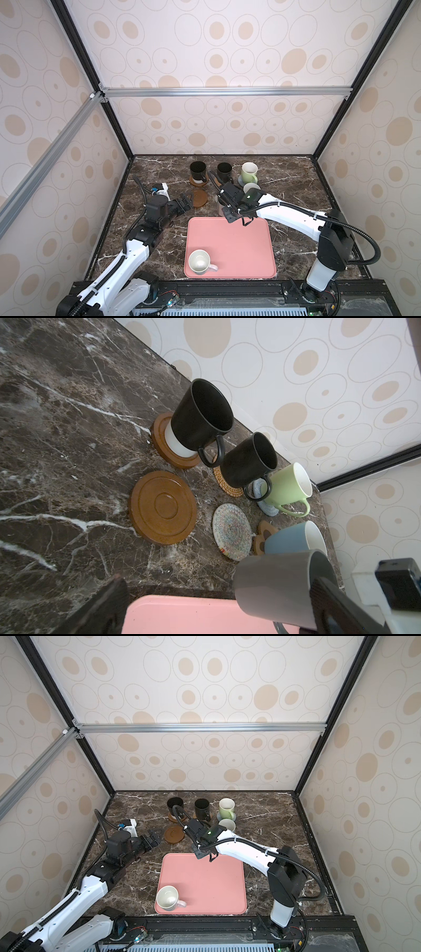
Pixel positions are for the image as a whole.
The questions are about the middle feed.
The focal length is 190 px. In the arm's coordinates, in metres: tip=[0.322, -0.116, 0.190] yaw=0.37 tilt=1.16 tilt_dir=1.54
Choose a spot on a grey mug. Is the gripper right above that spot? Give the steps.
Grey mug: pixel (275, 584)
Where the gripper would land: (111, 599)
Error right in the image ≈ 0.143 m
Error up in the image ≈ 0.012 m
Image right, in the arm's axes = (cos(yaw), sin(yaw)) = (cos(0.37), sin(0.37)) = (0.932, 0.362)
Image up, in the arm's axes = (-sin(yaw), cos(yaw)) = (-0.362, 0.932)
Move = error right * image right + error up * image up = 0.143 * (0.932, 0.362) + 0.012 * (-0.362, 0.932) = (0.129, 0.063) m
Goal = tip + move = (0.322, -0.116) + (0.129, 0.063) = (0.451, -0.053) m
Length of the move = sqrt(0.129^2 + 0.063^2) = 0.144 m
Lined up (within 0.02 m)? 0.144 >= 0.02, so no
